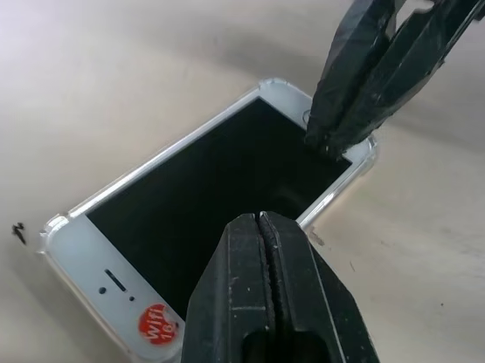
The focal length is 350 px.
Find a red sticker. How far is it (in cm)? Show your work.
Position in the image: (155, 326)
Edges: (146, 309), (167, 343)
Span in the image = √((167 − 146)² + (343 − 309)²) = 40 px
Physical span ≈ 1.2 cm
Distance from the camera = focal length × physical span / span in the image = 350 × 1.2 / 40 = 10.5 cm
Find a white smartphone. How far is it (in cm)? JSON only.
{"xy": [133, 249], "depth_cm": 11.6}
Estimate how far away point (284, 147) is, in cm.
14.1
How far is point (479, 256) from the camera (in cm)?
12.3
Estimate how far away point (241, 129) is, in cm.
14.6
